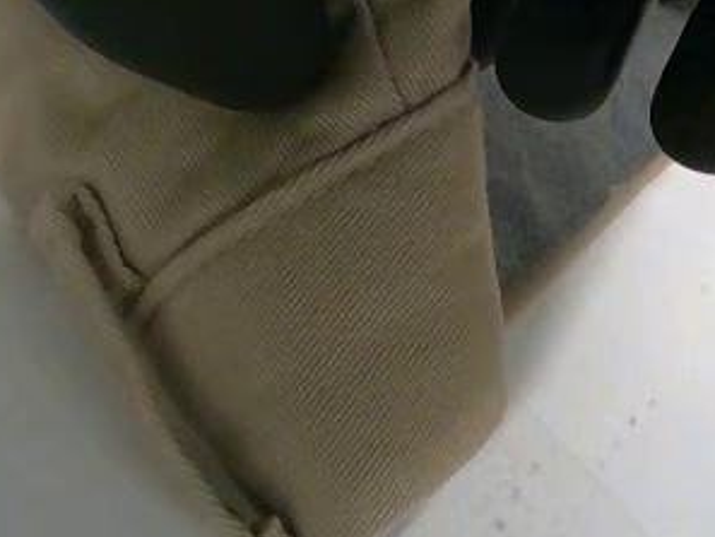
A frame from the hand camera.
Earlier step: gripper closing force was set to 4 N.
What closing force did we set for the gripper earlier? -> The gripper closing force was set to 4 N.
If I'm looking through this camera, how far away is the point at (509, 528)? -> 5.8 inches
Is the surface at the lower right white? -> Yes, it's white.
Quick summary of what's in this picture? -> A close-up of folded tan twill fabric with stitched seams on a white surface, with dark rounded gripper fingers at the top and a greyish patch of material behind it.
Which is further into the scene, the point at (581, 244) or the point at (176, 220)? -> the point at (581, 244)
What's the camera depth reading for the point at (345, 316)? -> 4.5 inches
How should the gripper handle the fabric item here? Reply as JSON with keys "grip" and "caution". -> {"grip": "pinch a thick, seamed part of the fabric firmly", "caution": "lift slowly so the folds don't slip or snag"}
